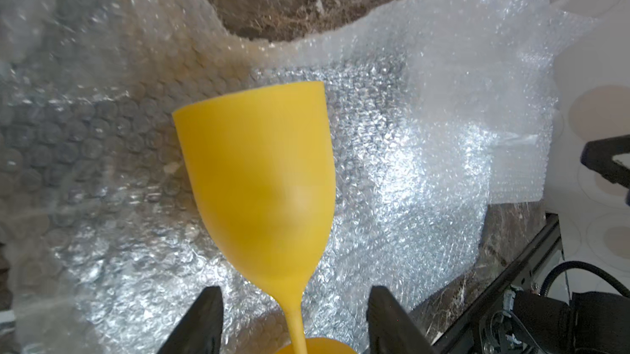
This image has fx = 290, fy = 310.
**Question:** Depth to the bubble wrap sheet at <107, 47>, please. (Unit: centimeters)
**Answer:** Roughly 16.0cm

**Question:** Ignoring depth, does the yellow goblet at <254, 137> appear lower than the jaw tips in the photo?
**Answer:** No

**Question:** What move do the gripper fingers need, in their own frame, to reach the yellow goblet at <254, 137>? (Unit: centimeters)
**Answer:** Left 1.7cm, up 3.5cm, forward 4.6cm

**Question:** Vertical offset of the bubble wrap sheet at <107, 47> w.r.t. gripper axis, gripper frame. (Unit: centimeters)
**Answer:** Up 6.0cm

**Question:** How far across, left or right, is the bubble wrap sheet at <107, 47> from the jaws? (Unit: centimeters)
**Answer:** Left 10.5cm

